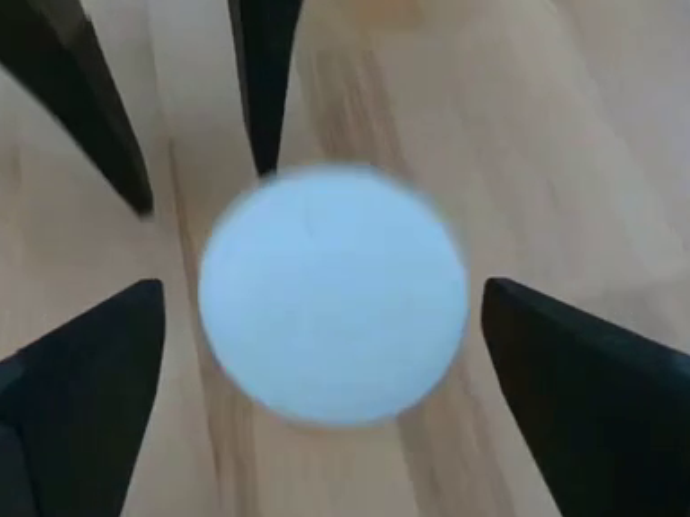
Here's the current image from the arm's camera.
Operator: Quick one: depth of the round white cap? Round it. Reply in plain English.
Robot: 0.09m.
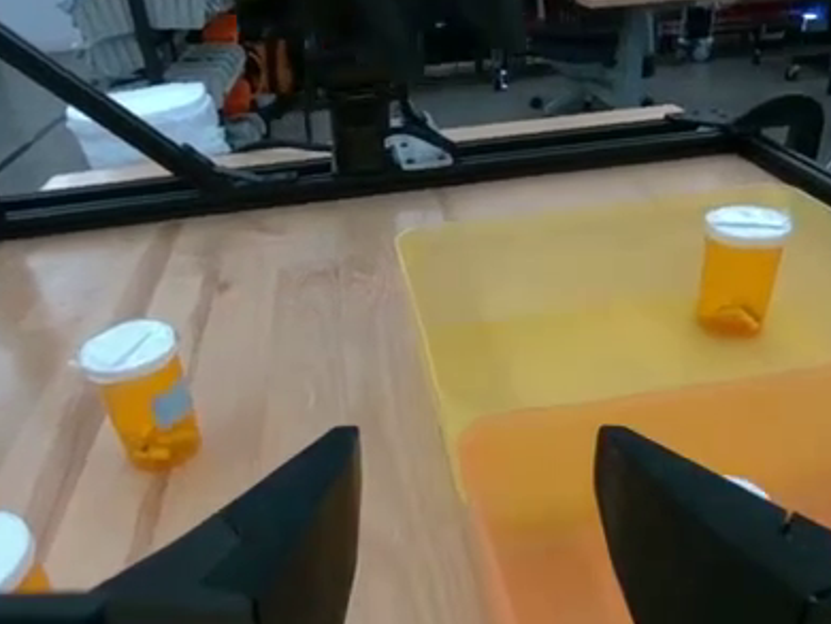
Operator: Quick one: depth of the loose bottles? Round it. Reply in plain English.
Robot: 0.33m.
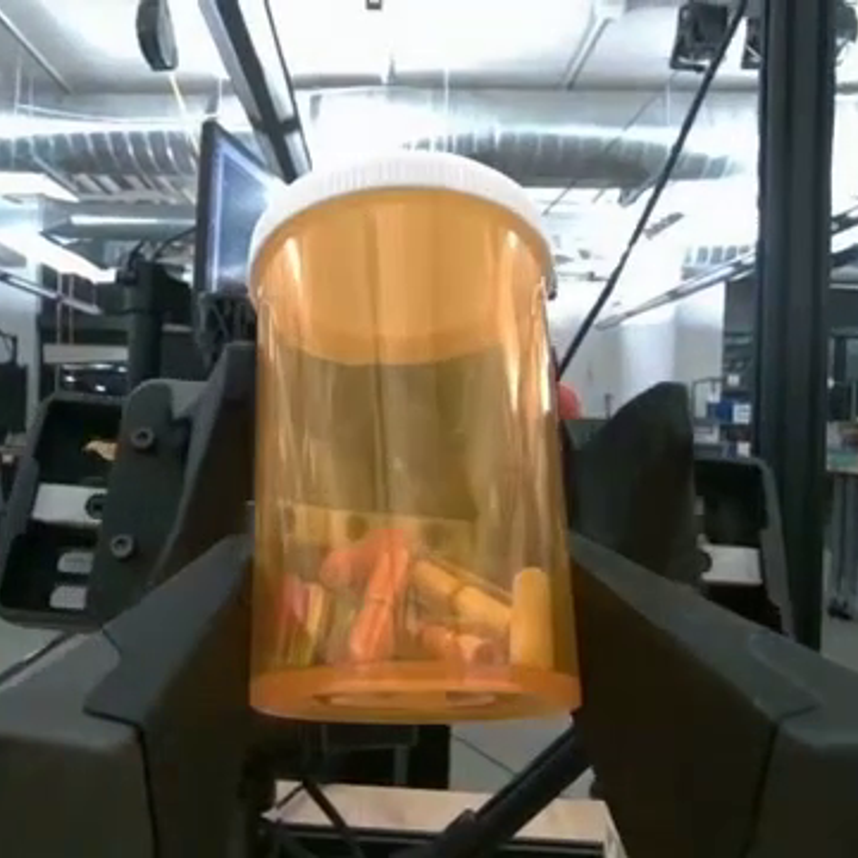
Operator: Quick one: depth of the held medicine bottle? Round it. Reply in plain English.
Robot: 0.09m.
